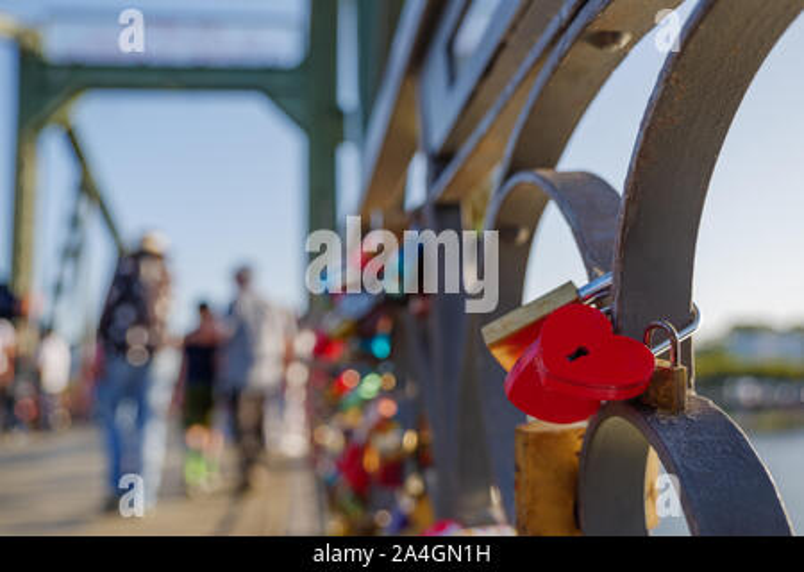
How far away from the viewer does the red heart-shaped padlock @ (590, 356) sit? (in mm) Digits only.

531

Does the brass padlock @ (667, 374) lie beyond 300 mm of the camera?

Yes

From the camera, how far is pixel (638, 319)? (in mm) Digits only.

546

